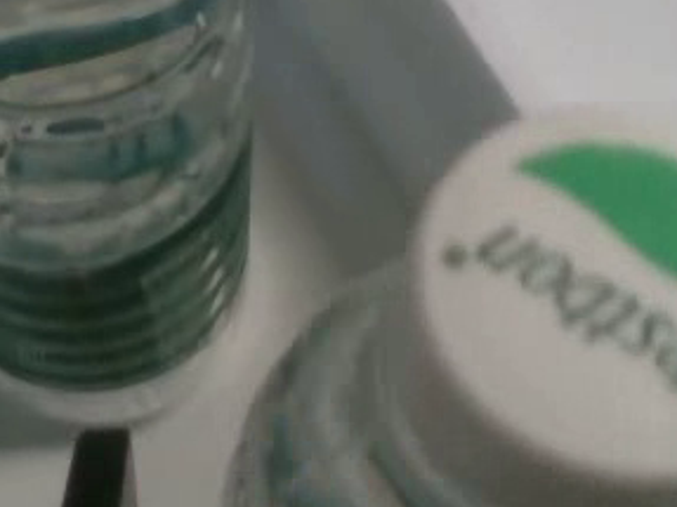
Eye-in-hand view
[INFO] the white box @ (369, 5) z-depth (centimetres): 28.4
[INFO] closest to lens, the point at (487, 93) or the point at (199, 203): point at (199, 203)
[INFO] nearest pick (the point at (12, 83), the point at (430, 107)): point at (12, 83)
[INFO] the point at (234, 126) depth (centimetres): 21.2
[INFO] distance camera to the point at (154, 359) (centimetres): 26.1
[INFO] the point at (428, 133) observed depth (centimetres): 28.7
